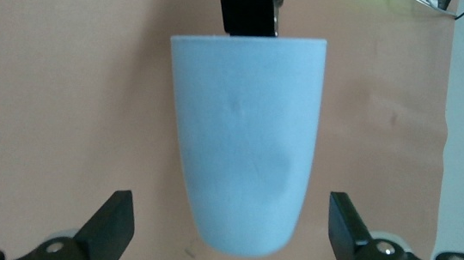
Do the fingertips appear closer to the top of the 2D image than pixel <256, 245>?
yes

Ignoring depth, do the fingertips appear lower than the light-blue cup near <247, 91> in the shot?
yes

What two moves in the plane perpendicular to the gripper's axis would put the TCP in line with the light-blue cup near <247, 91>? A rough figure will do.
1 cm to the right; 6 cm up

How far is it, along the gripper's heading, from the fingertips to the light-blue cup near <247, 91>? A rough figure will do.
around 3 cm

